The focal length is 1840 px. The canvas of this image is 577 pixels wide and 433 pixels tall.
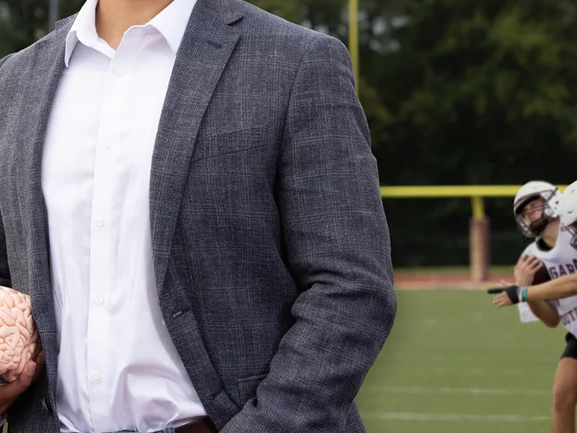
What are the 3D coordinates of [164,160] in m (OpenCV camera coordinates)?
(-0.17, -0.08, 2.54)

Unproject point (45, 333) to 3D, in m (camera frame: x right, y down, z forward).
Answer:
(-0.35, 0.17, 2.62)

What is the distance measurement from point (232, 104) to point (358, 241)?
0.86ft

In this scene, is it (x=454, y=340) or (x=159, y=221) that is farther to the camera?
(x=454, y=340)

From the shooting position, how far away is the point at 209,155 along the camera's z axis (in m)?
2.55

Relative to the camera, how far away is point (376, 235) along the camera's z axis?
2578 mm

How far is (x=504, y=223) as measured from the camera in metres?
55.9

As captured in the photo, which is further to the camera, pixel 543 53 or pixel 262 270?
pixel 543 53

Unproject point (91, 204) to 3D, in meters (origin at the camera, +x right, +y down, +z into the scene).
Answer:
(-0.28, -0.02, 2.62)

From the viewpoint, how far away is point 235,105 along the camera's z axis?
257cm

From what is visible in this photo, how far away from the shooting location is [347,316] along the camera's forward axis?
252 centimetres

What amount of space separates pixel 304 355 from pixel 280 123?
33cm

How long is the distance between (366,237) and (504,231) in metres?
52.1

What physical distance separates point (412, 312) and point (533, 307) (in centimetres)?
1911

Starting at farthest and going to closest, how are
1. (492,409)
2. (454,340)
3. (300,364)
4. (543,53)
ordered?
(543,53) → (454,340) → (492,409) → (300,364)

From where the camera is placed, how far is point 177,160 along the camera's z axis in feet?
8.33

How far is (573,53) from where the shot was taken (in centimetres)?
5703

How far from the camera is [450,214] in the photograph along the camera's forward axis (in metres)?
57.3

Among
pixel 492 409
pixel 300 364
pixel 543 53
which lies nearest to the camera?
pixel 300 364

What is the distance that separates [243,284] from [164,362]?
0.51 feet

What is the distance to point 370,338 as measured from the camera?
254 centimetres

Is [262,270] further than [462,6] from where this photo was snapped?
No

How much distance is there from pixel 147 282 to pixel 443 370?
1593 centimetres
